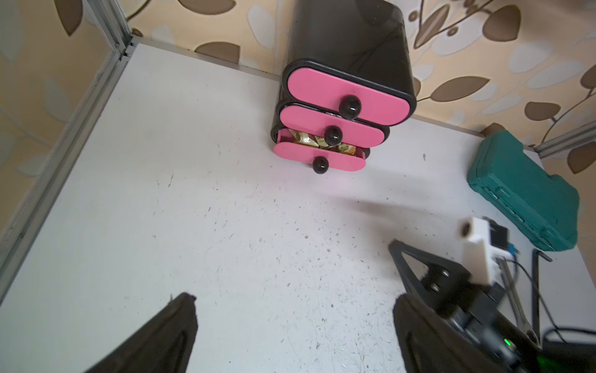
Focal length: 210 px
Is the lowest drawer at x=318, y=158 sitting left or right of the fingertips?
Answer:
Right
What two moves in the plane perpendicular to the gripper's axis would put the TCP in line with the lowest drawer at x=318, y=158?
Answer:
Right 4.0 centimeters / down 4.3 centimeters
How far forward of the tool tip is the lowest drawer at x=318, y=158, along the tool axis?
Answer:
30.1 centimeters
